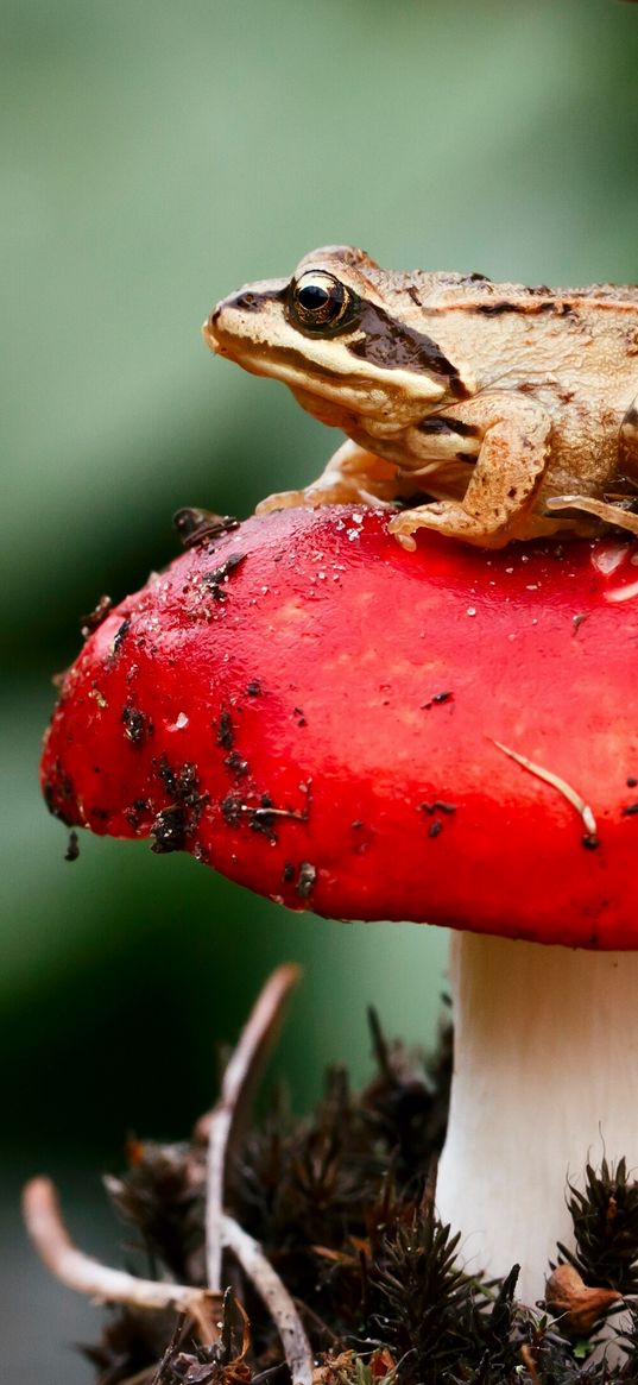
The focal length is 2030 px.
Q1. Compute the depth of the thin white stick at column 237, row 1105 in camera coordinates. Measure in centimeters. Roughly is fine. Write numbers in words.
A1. eighteen centimetres

